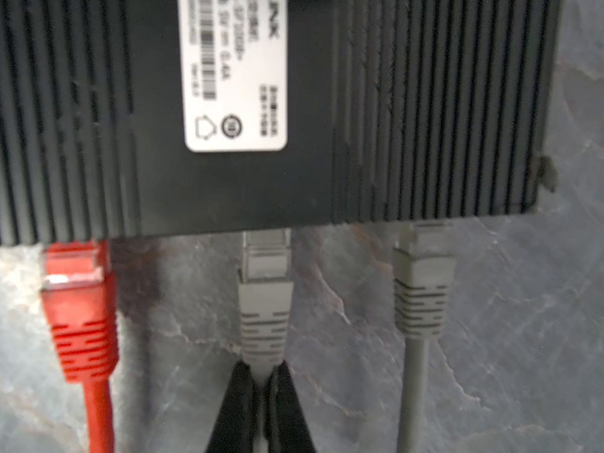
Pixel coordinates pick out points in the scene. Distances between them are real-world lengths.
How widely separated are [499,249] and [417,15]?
0.09m

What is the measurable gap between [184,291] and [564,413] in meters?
0.16

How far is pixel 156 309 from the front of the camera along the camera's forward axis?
0.09m

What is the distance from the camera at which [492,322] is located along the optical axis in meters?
0.12

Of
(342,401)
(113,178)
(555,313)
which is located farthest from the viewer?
(555,313)

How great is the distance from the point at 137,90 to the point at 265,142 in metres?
0.03

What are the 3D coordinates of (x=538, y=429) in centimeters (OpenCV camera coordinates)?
(9.2, 7.5, 14.5)

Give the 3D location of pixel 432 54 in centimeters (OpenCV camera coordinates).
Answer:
(2.6, -3.4, 6.6)

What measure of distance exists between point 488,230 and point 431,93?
0.212 ft

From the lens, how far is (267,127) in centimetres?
5.9

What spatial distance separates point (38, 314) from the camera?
7.6 centimetres

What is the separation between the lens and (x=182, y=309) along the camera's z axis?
0.09 metres

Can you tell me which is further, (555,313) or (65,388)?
(555,313)

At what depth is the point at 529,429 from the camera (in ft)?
0.47

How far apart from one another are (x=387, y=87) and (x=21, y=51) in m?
0.07

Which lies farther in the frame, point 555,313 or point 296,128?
point 555,313

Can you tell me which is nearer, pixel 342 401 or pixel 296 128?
pixel 296 128

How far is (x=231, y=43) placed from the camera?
5.4 centimetres

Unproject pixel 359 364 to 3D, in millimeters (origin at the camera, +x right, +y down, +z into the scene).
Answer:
(18, 43, 112)

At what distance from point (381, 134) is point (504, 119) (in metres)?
0.03

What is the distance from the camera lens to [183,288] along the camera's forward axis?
0.285ft

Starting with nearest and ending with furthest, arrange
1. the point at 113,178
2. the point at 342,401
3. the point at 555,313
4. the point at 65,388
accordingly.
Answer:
the point at 113,178 → the point at 65,388 → the point at 342,401 → the point at 555,313

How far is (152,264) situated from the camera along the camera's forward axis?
3.25 inches
